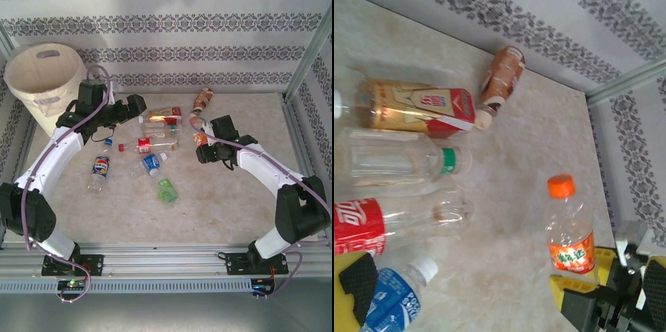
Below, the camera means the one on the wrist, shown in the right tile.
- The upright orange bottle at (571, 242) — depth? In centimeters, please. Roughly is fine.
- 30cm
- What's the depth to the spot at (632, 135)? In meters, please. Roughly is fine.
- 0.74m
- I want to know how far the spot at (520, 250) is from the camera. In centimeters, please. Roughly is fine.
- 47cm
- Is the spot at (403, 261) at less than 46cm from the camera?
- yep
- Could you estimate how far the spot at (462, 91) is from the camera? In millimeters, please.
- 379mm
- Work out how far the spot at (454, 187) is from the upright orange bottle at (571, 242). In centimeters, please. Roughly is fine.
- 19cm
